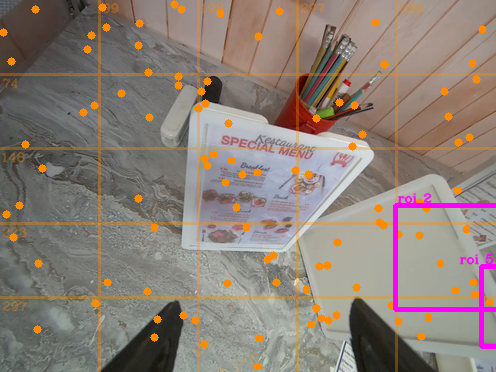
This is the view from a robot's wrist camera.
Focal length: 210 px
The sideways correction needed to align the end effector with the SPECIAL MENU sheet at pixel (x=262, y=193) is 3 mm left.
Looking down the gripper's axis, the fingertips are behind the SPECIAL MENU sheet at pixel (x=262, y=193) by 134 mm.
